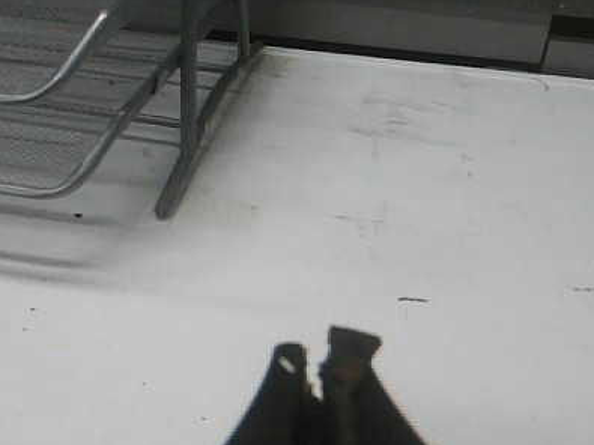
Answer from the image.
What's the depth to pixel (x=587, y=394), in cm? Just the number.
34.1
What's the distance to pixel (x=92, y=265) from the camera position, in cm? Just the number.
40.1
From where this photo was taken, how far away is pixel (x=315, y=98), in cm? Just the number.
59.8
So how far away from us is pixel (x=272, y=110) in this picture, in cm? Just the number.
57.5
Give me the depth of pixel (x=378, y=104). [cm] Just the number.
59.4
What's the camera depth reading for pixel (x=484, y=99), in cm? Just the number.
61.3
